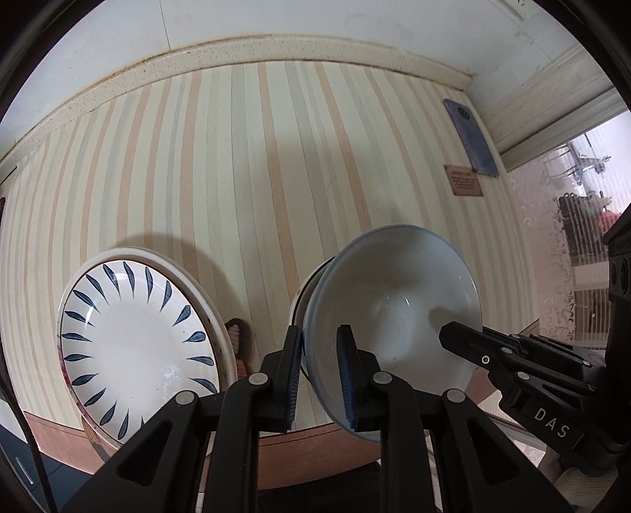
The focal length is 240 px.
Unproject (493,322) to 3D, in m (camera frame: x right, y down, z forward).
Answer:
(0.251, 0.077, 0.274)

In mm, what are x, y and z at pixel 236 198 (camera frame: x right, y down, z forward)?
(-81, -70, 225)

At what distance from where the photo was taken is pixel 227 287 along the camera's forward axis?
212 mm

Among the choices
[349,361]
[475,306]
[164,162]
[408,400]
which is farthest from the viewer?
[164,162]

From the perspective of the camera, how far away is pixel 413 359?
147 millimetres

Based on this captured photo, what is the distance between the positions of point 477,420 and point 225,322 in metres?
0.21

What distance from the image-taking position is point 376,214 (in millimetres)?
253

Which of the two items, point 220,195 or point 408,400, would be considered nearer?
point 408,400

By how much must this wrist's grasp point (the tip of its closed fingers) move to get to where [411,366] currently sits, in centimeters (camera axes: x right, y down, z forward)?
(6.3, 3.1, 1.6)

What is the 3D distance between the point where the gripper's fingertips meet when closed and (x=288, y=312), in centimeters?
9.4

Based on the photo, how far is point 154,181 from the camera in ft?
0.68

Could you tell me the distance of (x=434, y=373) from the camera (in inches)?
5.54

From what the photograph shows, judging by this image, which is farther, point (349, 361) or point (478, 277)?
point (478, 277)

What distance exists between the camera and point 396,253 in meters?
0.14

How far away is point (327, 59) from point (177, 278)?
1.225 feet

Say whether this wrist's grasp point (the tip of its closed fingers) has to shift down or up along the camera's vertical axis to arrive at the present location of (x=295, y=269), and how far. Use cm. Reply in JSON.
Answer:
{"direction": "up", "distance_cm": 3.4}

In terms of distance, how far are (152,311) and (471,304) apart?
0.847ft

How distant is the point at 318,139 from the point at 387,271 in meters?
0.19

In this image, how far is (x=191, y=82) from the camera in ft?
0.75

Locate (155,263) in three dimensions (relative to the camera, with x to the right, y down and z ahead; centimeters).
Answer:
(-13.4, -0.5, 16.9)

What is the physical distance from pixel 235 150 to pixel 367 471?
0.40 metres

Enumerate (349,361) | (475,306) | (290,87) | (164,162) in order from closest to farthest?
(349,361)
(475,306)
(164,162)
(290,87)

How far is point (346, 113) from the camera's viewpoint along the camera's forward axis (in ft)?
0.88

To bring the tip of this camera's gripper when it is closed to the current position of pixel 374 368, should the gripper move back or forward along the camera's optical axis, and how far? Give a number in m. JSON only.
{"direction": "back", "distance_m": 0.049}

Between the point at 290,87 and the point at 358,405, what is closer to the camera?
the point at 358,405

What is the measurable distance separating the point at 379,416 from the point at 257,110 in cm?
31.3

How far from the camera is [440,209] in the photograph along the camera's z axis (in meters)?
0.27
